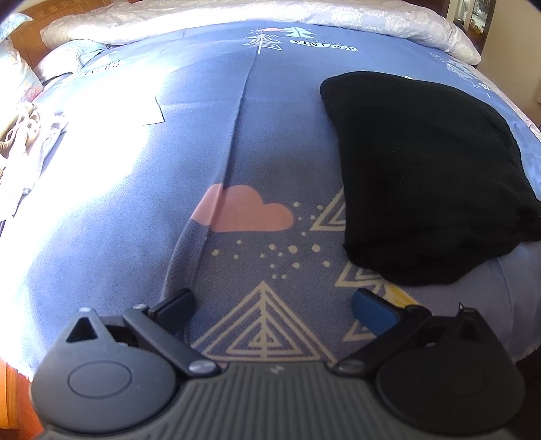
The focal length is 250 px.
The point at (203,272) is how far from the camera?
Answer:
Roughly 15.3 cm from the viewpoint.
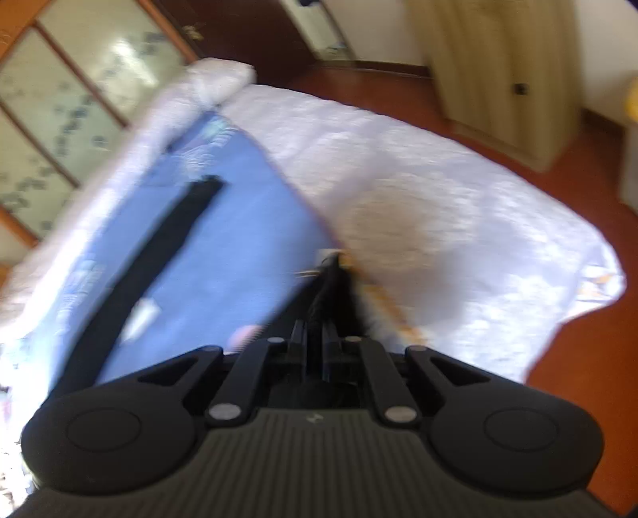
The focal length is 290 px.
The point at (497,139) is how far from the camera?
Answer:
Roughly 73.4 cm from the viewpoint.
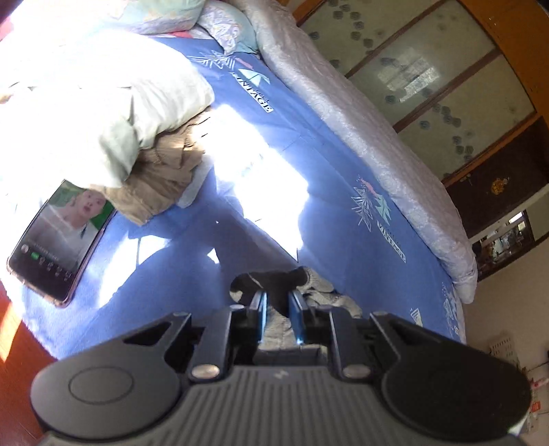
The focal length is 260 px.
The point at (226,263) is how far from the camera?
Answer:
Roughly 30.1 cm from the viewpoint.
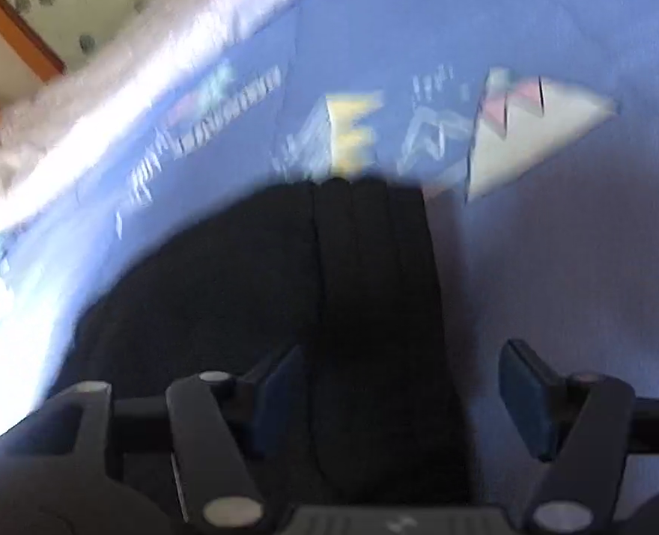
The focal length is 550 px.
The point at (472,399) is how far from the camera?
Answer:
Roughly 19.9 cm from the viewpoint.
